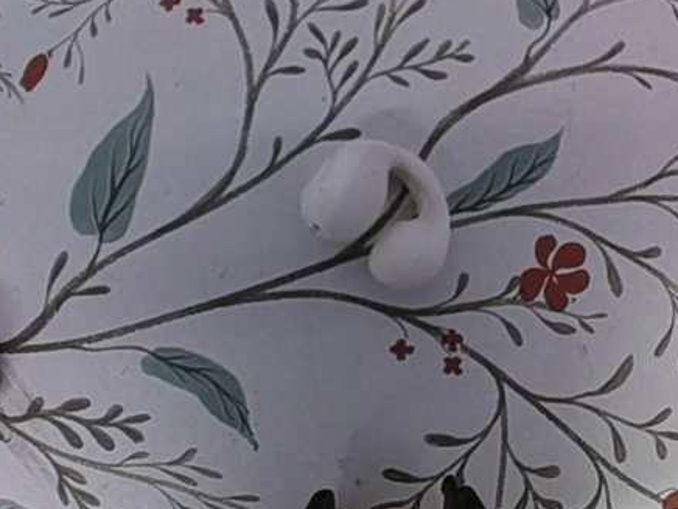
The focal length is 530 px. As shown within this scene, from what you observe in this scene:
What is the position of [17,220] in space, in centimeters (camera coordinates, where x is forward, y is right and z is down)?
(9.7, -6.7, -0.7)

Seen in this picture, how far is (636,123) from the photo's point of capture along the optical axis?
3.97 inches

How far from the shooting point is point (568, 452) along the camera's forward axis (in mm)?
102

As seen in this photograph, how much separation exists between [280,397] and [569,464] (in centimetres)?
6.4

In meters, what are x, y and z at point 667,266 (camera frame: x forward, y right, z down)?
(0.102, 0.073, 0.003)

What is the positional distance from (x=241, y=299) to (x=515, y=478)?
68 mm

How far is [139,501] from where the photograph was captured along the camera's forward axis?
0.10 metres

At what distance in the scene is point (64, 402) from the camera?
9.8 cm

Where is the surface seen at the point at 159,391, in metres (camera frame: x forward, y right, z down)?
(0.099, -0.036, 0.027)

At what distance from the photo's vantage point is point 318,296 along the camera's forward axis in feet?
0.33

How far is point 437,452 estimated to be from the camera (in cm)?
10.1

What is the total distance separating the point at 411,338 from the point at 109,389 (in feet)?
0.20

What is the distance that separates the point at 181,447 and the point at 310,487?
2.7cm

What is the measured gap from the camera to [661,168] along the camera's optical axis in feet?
0.33

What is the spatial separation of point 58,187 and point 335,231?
0.06m

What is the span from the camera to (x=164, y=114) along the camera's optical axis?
3.84 inches

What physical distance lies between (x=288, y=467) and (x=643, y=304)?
0.270 feet

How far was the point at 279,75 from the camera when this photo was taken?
0.322 feet
